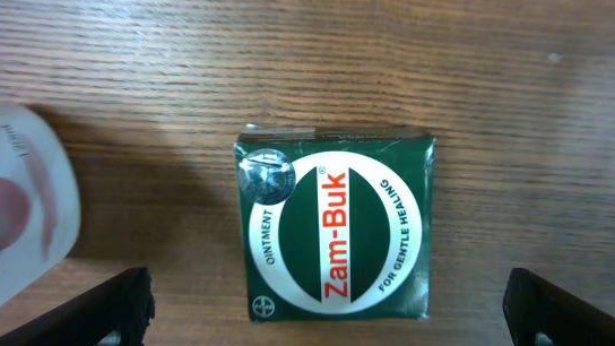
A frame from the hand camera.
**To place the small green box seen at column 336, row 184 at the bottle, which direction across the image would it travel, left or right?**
left

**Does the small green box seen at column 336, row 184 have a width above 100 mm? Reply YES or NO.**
NO

